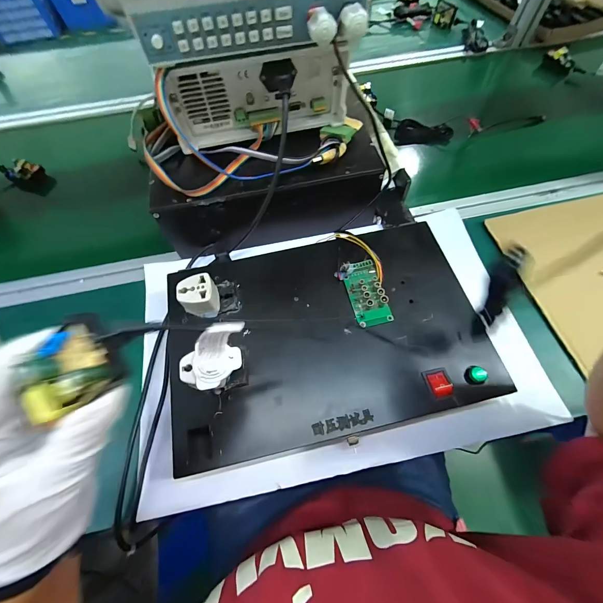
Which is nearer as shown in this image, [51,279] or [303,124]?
[303,124]

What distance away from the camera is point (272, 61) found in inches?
12.76

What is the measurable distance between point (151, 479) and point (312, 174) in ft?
1.296

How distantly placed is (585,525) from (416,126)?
0.607 meters

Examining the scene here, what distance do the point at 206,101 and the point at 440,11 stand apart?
77.0 centimetres

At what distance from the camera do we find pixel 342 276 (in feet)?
1.162

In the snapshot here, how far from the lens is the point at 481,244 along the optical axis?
1.429ft

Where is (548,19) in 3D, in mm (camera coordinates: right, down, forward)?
(599, -684, 707)

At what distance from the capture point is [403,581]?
0.708ft

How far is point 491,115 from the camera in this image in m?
0.800

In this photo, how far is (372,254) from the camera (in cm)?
35.0

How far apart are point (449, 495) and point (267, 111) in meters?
0.633

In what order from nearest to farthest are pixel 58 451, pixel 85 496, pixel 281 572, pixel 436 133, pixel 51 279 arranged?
1. pixel 58 451
2. pixel 85 496
3. pixel 281 572
4. pixel 51 279
5. pixel 436 133

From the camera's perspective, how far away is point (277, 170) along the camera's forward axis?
1.124 feet

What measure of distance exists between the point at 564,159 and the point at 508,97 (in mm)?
256

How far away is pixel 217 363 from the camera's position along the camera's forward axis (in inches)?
10.91

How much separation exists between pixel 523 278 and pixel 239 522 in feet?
1.798

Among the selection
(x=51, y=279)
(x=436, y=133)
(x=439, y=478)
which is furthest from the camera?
(x=436, y=133)

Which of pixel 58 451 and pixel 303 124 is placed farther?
pixel 303 124

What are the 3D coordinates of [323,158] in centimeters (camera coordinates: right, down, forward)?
(2.7, -17.3, 35.1)

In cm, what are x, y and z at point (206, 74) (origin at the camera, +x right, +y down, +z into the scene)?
(-10.5, -25.0, 31.9)

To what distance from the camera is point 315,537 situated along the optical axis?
0.275 m

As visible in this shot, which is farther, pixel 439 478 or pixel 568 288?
pixel 439 478
